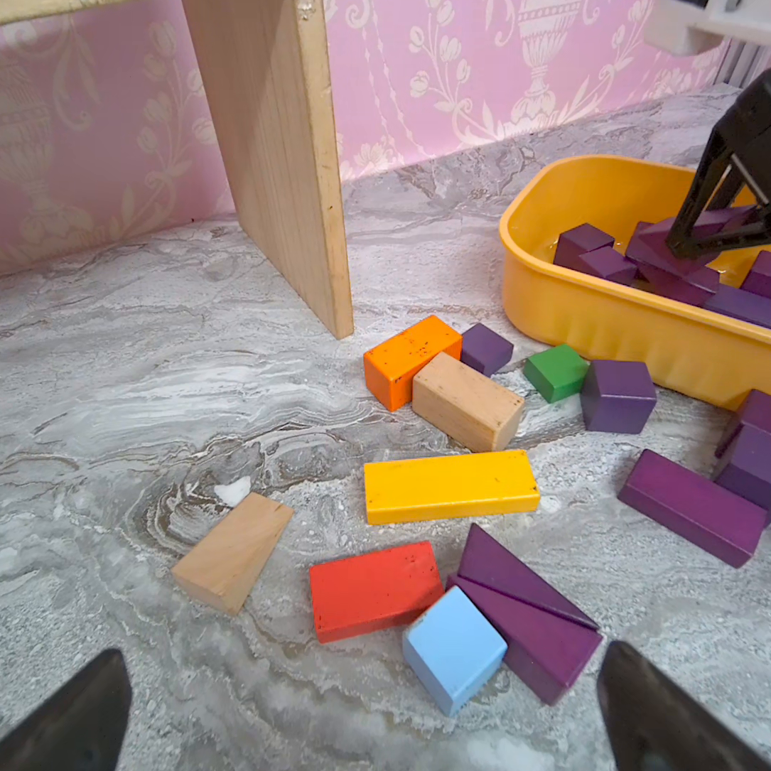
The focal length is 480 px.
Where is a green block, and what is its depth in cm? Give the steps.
Position in the image: (558, 369)
Edges: (531, 383), (587, 362)
Size in pixels = √((587 - 531)² + (383 - 362)²) = 60 px
Real size ≈ 3.7 cm
Distance from the camera = focal length × real size / size in pixels = 480 × 3.7 / 60 = 29.6 cm
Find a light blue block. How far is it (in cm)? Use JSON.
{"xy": [453, 644], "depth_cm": 19.0}
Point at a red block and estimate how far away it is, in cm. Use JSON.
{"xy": [373, 590], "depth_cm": 22.1}
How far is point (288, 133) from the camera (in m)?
0.279
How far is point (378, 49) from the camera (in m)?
0.485
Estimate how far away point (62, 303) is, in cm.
41.0
